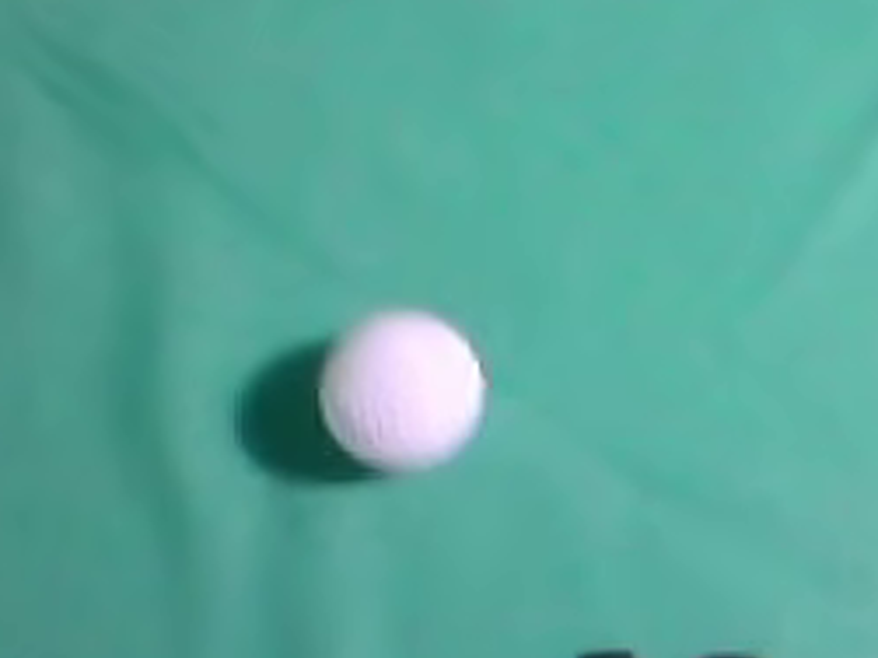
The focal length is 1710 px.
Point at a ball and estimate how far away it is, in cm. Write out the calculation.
Location: (400, 383)
Endpoints: (320, 392), (484, 392)
Size in pixels = 484 − 320 = 164 px
Real size ≈ 4.1 cm
Distance = focal length × real size / size in pixels = 1710 × 4.1 / 164 = 42.7 cm
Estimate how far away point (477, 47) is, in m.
0.490
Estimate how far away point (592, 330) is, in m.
0.465
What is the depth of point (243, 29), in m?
0.488
